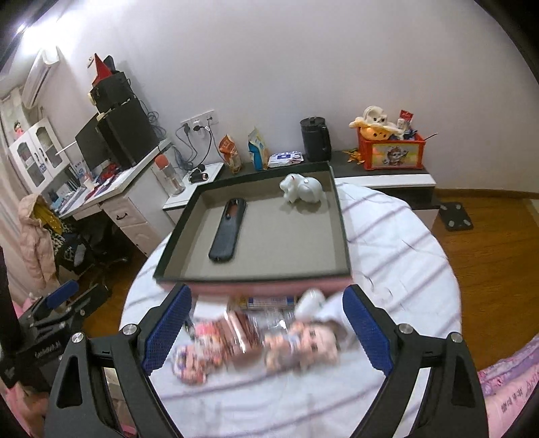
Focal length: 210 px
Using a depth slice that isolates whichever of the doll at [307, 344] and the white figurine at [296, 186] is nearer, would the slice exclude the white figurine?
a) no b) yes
b)
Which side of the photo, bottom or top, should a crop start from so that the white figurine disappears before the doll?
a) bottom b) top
b)
